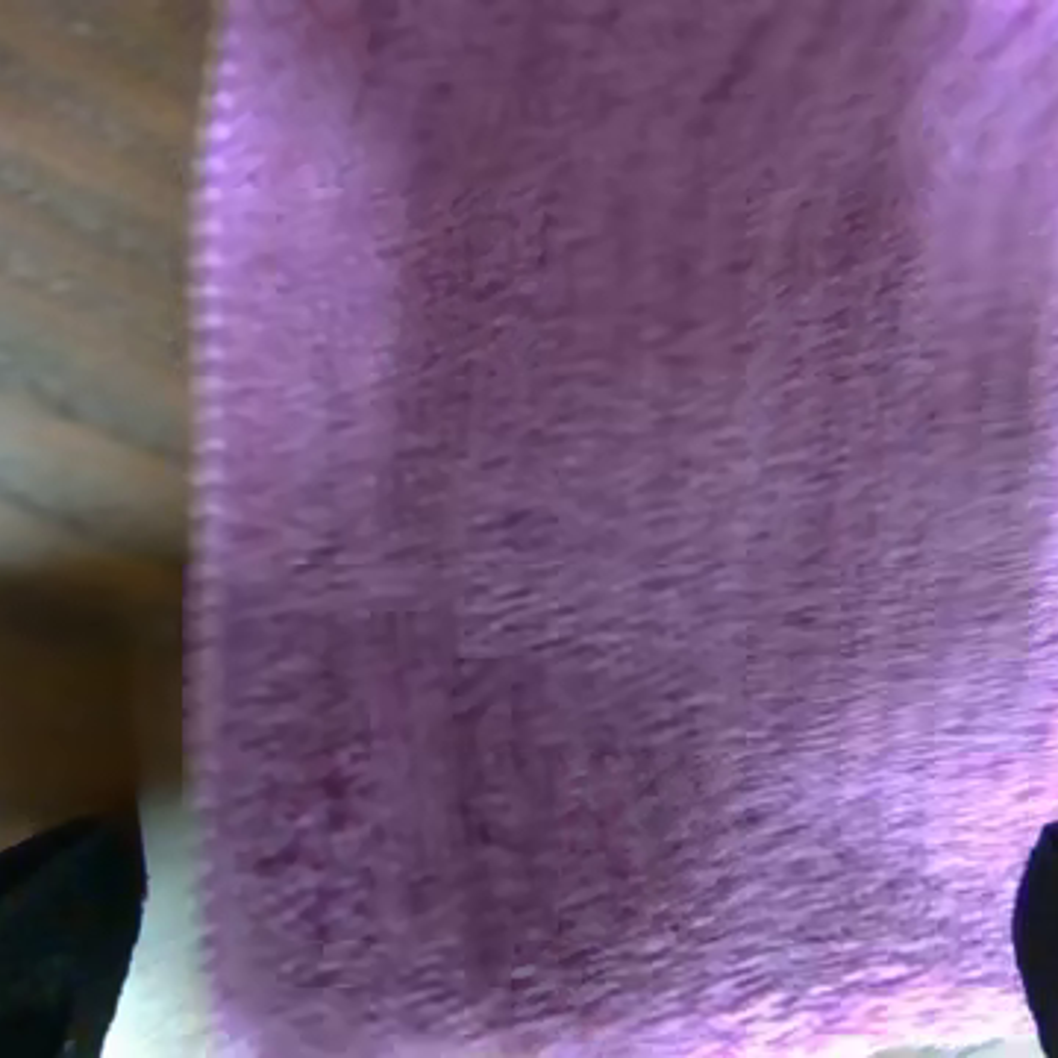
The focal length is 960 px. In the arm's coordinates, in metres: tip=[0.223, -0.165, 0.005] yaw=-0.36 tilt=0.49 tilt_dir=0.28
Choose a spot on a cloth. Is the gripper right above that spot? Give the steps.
Cloth: pixel (847, 368)
Going straight down, the gripper lands at: (498, 796)
Offset right in the image ≈ 0.044 m
Offset up in the image ≈ 0.050 m
Image right, in the arm's axes = (cos(yaw), sin(yaw)) = (cos(-0.36), sin(-0.36)) = (0.936, -0.352)
Image up, in the arm's axes = (-sin(yaw), cos(yaw)) = (0.352, 0.936)
Move = offset right × image right + offset up × image up = 0.044 × (0.936, -0.352) + 0.050 × (0.352, 0.936) = (0.059, 0.031) m
Goal = tip + move = (0.223, -0.165) + (0.059, 0.031) = (0.282, -0.134) m
Length of the move = √(0.059² + 0.031²) = 0.067 m
Lined up (within 0.02 m)? 0.067 ≥ 0.02, so no
